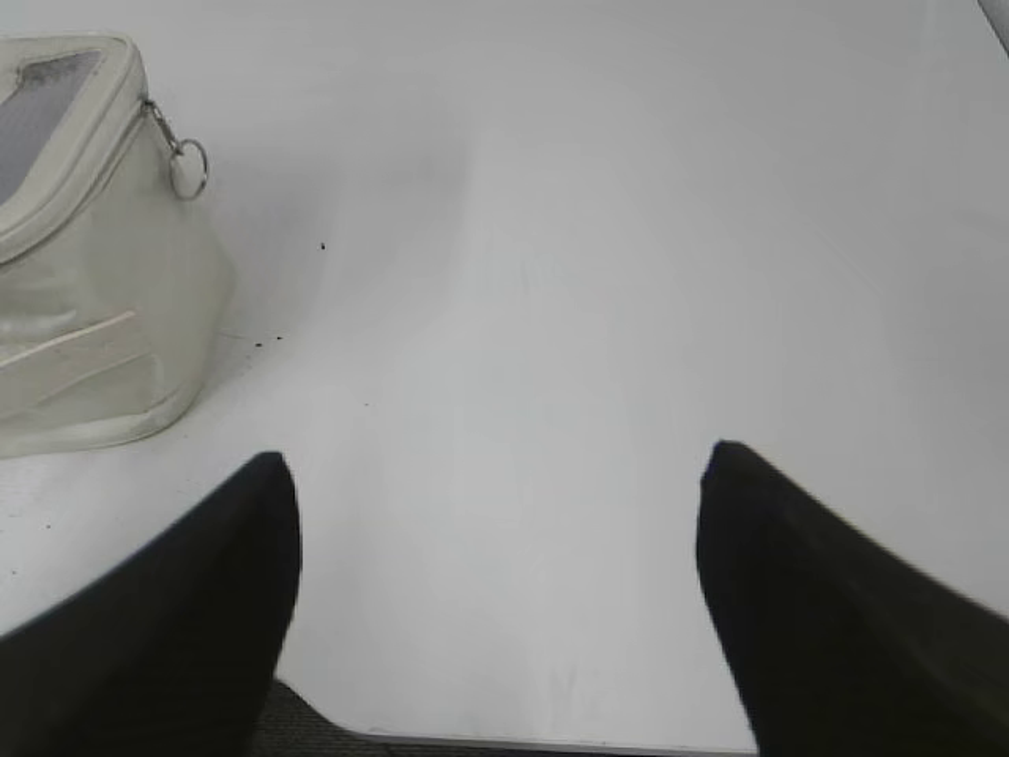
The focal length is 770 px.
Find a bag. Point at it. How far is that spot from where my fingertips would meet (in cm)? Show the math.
Where the fingertips would meet: pixel (500, 512), depth ~ 12.1 cm
Bag: pixel (85, 302), depth ~ 31.6 cm
Ahead = object depth - fingertip depth = 31.6 - 12.1 = 19.5 cm
Right of the fingertips ~ -17.0 cm
Down from the fingertips ~ -4.5 cm
Total distance = sqrt(ahead**2 + right**2 + down**2) = sqrt(19.5**2 + (-17.0)**2 + (-4.5)**2) = 26.3 cm
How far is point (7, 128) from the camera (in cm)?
31.6
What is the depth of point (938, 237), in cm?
42.7
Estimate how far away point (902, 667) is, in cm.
6.6
